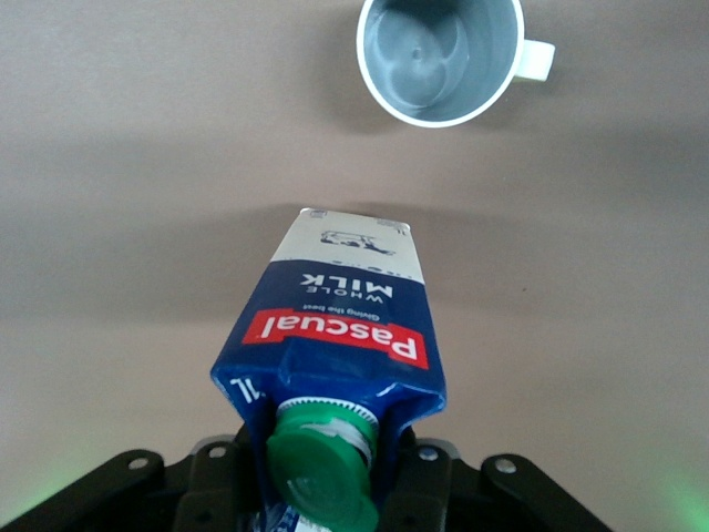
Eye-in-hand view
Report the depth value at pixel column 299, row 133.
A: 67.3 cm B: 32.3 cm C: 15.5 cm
B
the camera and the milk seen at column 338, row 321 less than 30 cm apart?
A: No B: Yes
B
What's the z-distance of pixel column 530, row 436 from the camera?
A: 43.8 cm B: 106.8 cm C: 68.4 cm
A
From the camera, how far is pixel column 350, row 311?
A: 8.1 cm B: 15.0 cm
B
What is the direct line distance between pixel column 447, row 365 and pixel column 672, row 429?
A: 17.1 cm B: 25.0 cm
B
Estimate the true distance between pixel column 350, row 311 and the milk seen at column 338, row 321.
0.9 cm
